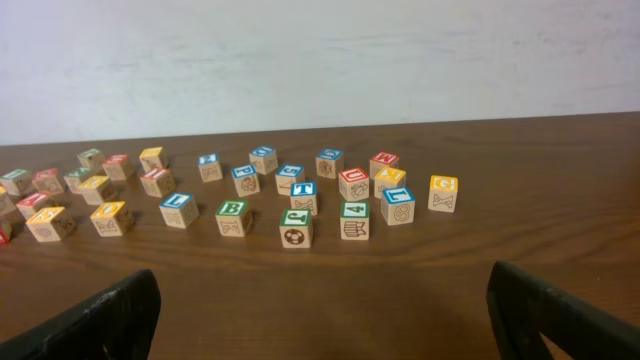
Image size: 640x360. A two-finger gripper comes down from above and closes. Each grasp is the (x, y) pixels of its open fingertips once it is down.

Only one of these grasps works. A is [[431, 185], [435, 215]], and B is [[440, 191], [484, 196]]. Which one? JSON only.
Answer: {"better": "A", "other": "finger_hits_object"}

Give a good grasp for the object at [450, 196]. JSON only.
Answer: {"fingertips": [[419, 197], [464, 202]]}

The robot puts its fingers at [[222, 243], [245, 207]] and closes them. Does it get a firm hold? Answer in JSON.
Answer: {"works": true}

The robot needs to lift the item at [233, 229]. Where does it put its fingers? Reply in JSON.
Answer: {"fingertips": [[215, 223], [257, 224]]}

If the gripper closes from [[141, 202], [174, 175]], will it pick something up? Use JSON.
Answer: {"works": true}

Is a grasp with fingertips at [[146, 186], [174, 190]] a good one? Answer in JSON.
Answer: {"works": true}

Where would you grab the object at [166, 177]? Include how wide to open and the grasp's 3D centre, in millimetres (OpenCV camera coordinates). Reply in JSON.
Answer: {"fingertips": [[136, 193], [184, 183]], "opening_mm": 67, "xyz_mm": [-224, 14, 464]}

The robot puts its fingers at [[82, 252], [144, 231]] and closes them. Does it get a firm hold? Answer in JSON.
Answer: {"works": false, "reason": "misses"}

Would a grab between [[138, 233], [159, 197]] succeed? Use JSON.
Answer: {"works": false, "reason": "misses"}

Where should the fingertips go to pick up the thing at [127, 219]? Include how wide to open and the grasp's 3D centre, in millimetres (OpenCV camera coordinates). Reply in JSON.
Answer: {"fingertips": [[95, 243], [132, 208]], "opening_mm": 67, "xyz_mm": [-248, 58, 397]}

